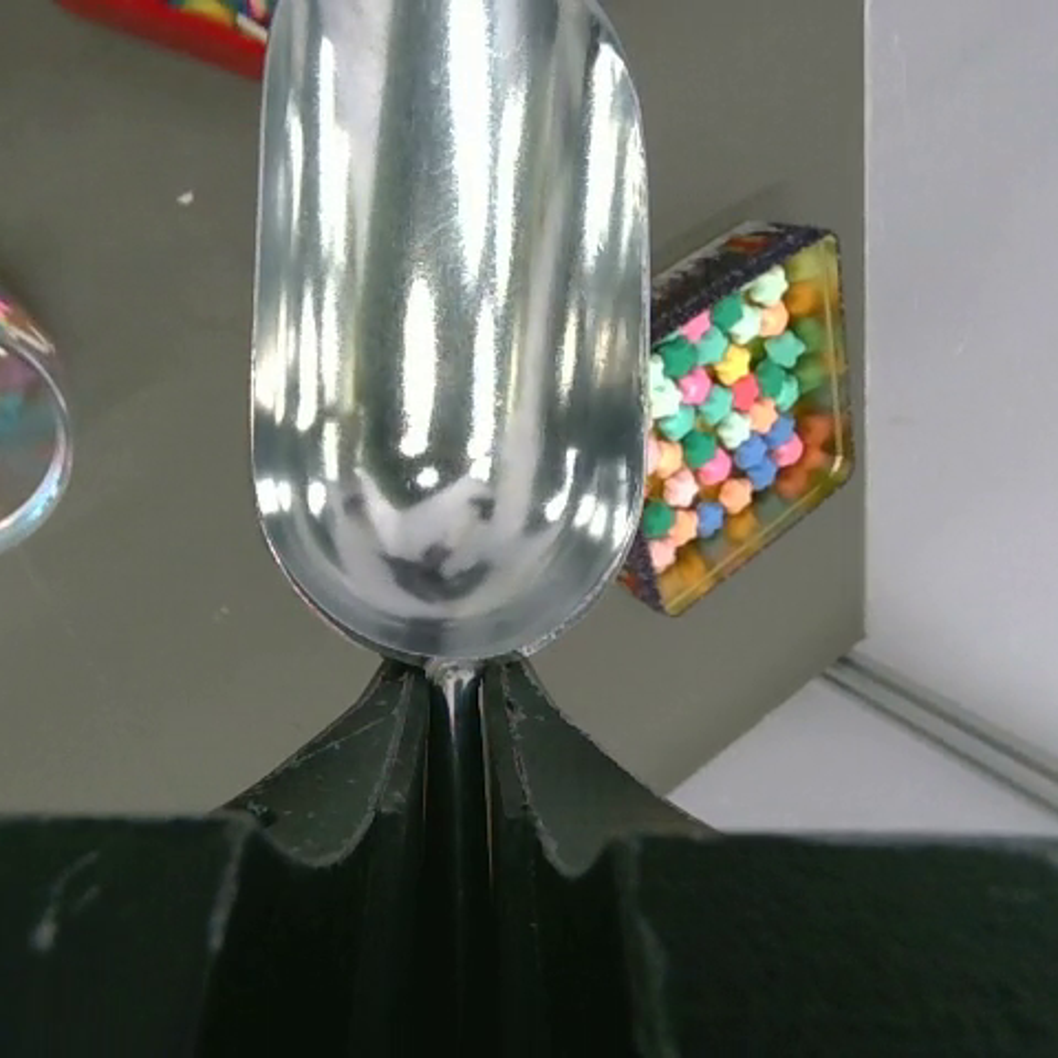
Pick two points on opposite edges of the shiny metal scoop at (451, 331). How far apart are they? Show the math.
Actual span ≈ 5.9 cm
Endpoints: (254, 331), (646, 331)
Span in pixels = 646 - 254 = 392 px
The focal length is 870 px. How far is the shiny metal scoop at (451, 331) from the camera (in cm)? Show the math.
Depth = focal length * actual span / span in pixels = 870 * 5.9 / 392 = 13.1 cm
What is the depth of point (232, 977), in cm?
4.1
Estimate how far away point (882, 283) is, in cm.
56.6
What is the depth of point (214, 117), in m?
0.327
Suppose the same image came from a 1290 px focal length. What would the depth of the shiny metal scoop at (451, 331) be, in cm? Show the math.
Depth = focal length * actual span / span in pixels = 1290 * 5.9 / 392 = 19.4 cm
